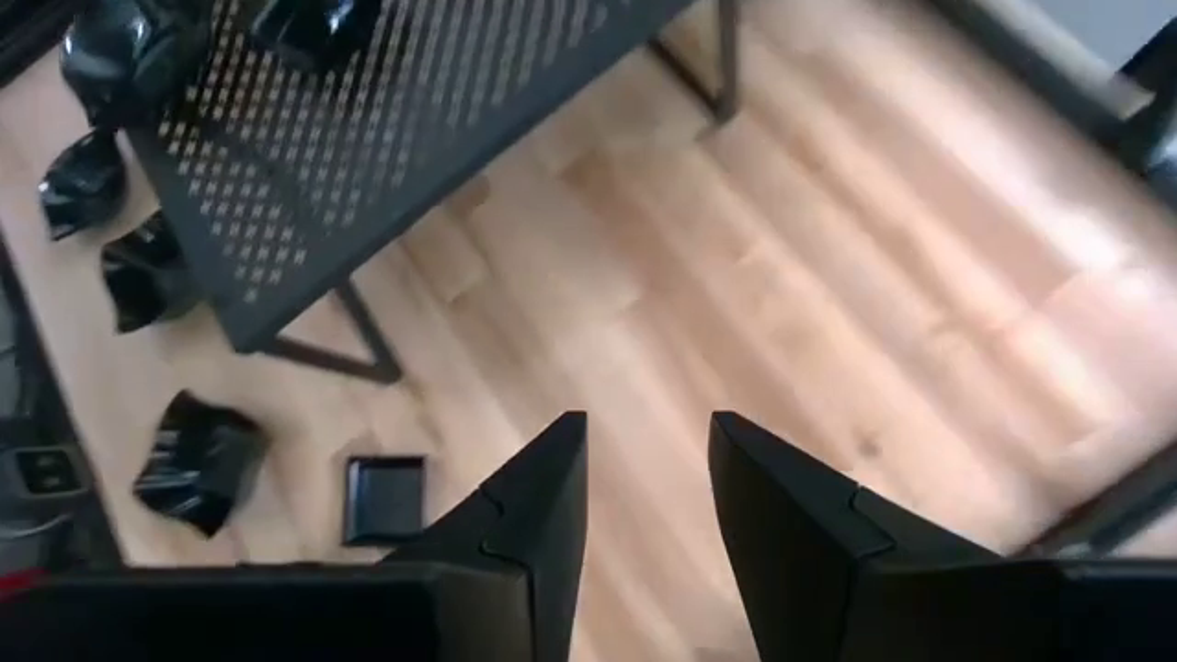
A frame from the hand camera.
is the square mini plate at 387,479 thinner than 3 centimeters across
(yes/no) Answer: No.
